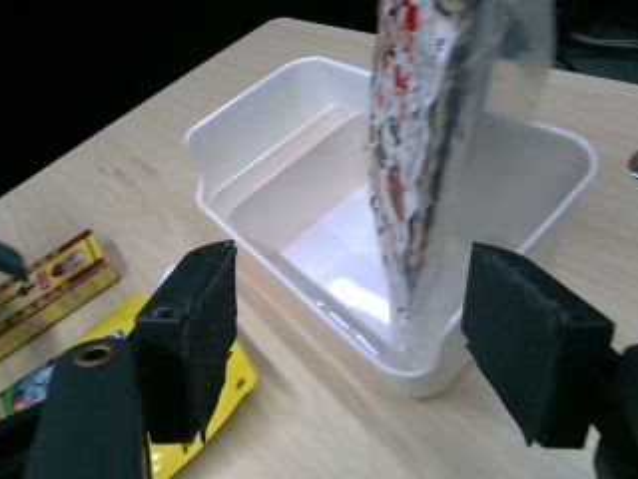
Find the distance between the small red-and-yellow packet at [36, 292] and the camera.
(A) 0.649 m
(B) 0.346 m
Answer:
B
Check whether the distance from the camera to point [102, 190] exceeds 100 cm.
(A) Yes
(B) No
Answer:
B
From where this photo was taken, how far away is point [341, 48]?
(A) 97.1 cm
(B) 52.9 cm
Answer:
B
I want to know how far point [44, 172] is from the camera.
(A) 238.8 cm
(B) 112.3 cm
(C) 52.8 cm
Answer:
C
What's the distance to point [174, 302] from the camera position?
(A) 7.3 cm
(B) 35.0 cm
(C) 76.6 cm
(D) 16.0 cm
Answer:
A
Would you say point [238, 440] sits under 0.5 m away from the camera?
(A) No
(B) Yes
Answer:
B
